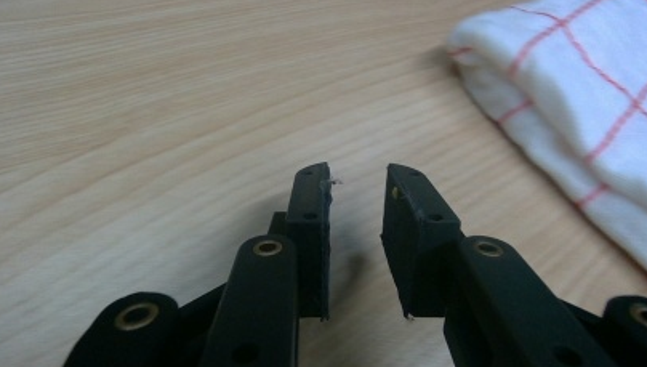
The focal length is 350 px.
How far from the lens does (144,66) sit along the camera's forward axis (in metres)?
0.15

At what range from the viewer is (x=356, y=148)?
0.460 ft

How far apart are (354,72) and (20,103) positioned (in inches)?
5.34

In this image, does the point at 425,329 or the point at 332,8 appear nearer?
the point at 425,329

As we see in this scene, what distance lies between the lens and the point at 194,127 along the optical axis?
5.34 inches

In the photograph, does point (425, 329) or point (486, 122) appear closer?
point (425, 329)

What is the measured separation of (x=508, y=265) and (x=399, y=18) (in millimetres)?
166

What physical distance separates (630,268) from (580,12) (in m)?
0.12

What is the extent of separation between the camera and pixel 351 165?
0.14 metres

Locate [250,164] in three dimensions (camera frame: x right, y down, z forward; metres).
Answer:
(-0.027, -0.007, 0.130)

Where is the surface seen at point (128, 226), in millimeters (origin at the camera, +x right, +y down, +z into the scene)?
(-63, 14, 112)

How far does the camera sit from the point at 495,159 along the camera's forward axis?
0.15m

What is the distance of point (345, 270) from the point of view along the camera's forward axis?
0.11m

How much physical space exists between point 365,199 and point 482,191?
0.05 m

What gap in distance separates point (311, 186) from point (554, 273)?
97mm

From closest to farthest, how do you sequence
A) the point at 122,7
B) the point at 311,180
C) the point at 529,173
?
1. the point at 311,180
2. the point at 529,173
3. the point at 122,7

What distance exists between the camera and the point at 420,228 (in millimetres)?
73

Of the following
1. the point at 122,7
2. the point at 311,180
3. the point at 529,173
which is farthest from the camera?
the point at 122,7

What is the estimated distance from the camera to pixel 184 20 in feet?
0.55

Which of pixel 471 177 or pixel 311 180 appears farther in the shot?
pixel 471 177

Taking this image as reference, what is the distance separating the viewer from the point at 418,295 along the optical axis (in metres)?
0.08

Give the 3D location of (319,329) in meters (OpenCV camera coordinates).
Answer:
(-0.001, 0.043, 0.103)

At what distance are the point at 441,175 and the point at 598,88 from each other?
2.88 inches
